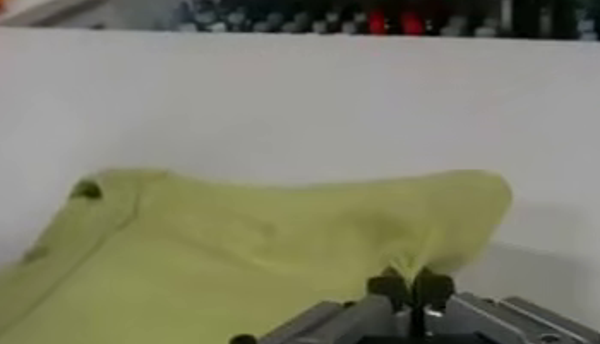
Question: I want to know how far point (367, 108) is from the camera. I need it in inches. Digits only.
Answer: 19.5

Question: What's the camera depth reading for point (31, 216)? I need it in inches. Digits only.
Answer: 17.8

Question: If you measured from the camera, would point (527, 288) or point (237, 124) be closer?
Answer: point (527, 288)

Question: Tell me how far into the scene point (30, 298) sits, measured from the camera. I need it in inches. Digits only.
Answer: 13.8

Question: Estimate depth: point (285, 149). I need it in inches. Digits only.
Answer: 18.4

